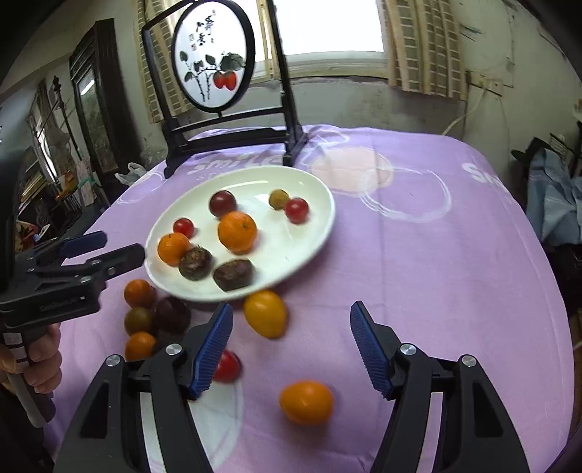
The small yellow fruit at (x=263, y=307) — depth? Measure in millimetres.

178

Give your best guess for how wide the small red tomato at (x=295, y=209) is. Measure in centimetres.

2.9

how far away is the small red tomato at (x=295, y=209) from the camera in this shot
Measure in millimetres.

269

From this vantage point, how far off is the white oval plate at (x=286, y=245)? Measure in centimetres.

26.1

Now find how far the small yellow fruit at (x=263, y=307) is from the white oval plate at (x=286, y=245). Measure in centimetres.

9.9

